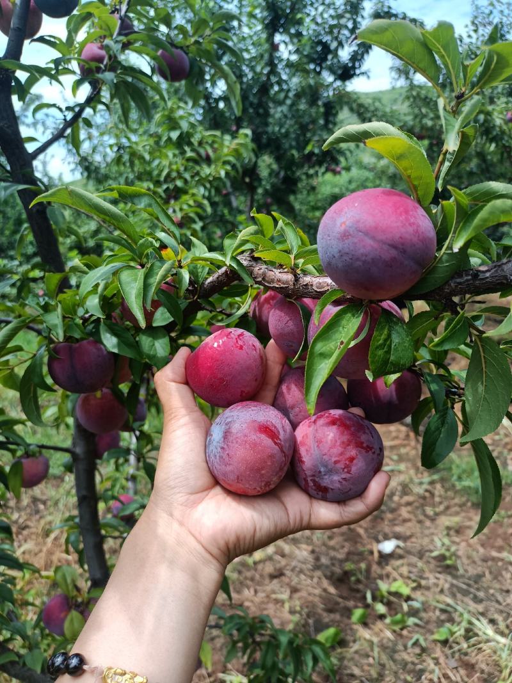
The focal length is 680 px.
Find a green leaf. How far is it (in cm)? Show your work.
Position in the image: (393, 152)
Endpoints: (351, 125), (434, 184)
Size in pixels = sqrt((434 - 351)^2 + (184 - 125)^2) = 102 px
Physical size: about 5.0 cm
Depth = focal length * physical size / size in pixels = 680 * 5.0 / 102 = 33.3 cm
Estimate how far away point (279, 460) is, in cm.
42.2
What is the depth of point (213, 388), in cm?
45.2
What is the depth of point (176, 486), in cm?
46.0
